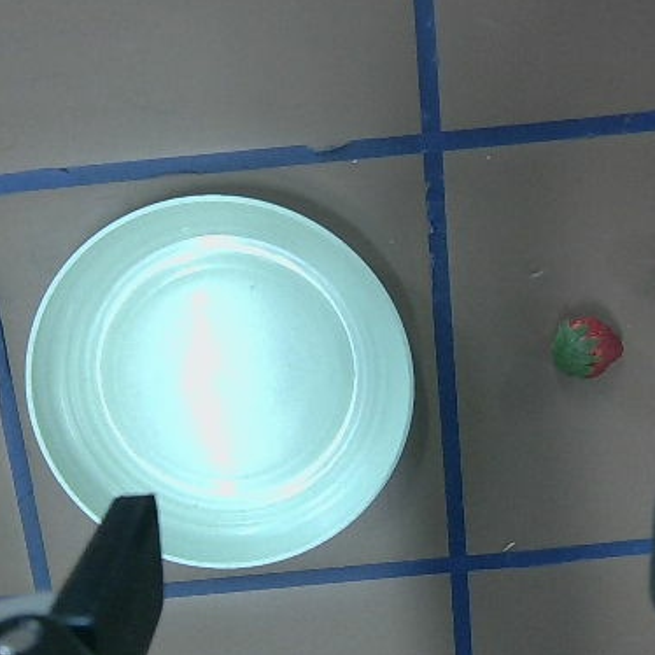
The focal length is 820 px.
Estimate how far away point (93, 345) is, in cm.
42.7
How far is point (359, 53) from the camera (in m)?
0.407
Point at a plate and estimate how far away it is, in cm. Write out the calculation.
Position in the image: (218, 358)
Edges: (48, 289), (392, 469)
Apparent size = √((392 − 48)² + (469 − 289)²) = 388 px
True size ≈ 19.8 cm
Distance from the camera = focal length × true size / apparent size = 820 × 19.8 / 388 = 41.8 cm
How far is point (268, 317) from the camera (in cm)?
42.9
